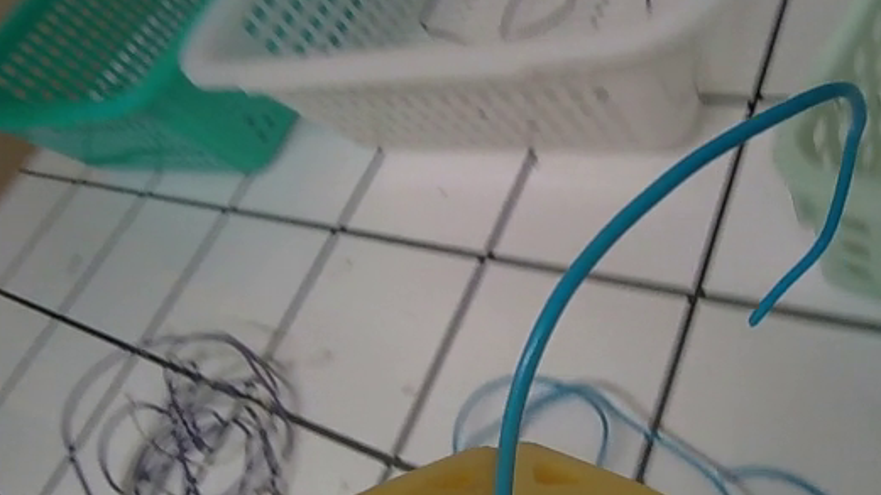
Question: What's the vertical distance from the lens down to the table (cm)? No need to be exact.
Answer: 24

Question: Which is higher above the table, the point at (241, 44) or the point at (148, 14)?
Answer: point at (241, 44)

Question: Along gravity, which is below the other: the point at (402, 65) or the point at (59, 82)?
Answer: point at (59, 82)

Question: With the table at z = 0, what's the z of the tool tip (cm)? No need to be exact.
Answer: 15

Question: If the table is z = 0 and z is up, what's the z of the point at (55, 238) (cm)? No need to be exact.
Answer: 0

